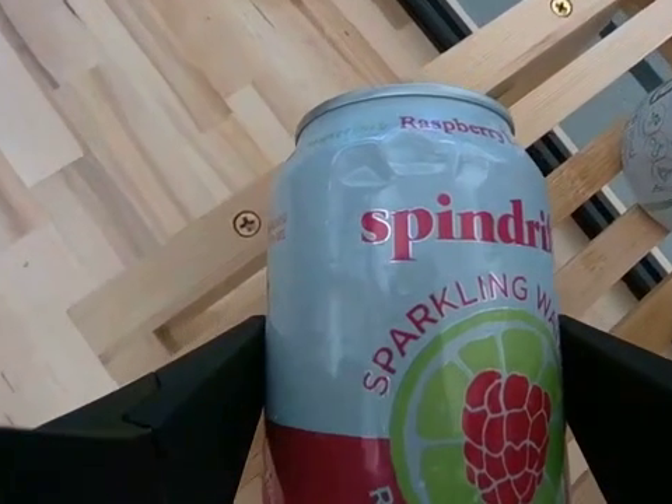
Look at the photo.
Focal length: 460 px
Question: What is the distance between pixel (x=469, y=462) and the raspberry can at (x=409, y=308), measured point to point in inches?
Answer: 1.0 inches

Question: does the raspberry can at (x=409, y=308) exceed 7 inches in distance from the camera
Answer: no

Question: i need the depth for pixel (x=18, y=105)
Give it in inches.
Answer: 12.2 inches

